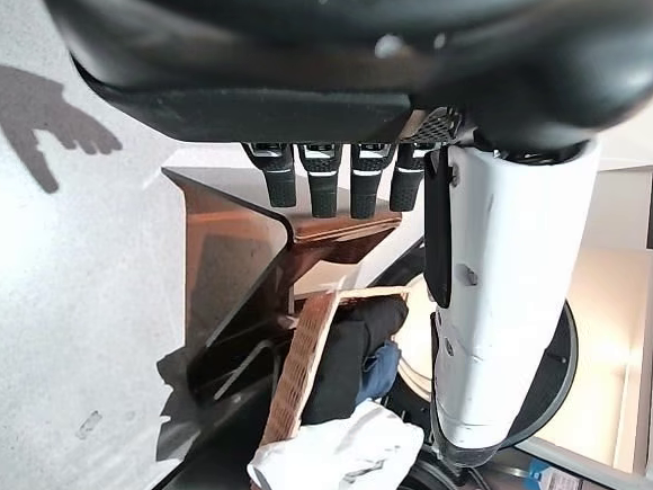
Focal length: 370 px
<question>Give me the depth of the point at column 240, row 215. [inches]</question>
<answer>The camera is 30.6 in from the point at column 240, row 215.</answer>
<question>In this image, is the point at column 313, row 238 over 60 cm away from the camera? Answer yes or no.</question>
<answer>No.</answer>
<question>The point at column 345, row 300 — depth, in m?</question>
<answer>The depth is 0.522 m.</answer>
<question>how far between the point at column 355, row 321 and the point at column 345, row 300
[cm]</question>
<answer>My estimate is 3.7 cm.</answer>
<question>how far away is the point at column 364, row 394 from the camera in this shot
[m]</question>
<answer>Maybe 0.545 m.</answer>
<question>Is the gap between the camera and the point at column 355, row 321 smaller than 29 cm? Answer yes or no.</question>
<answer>No.</answer>
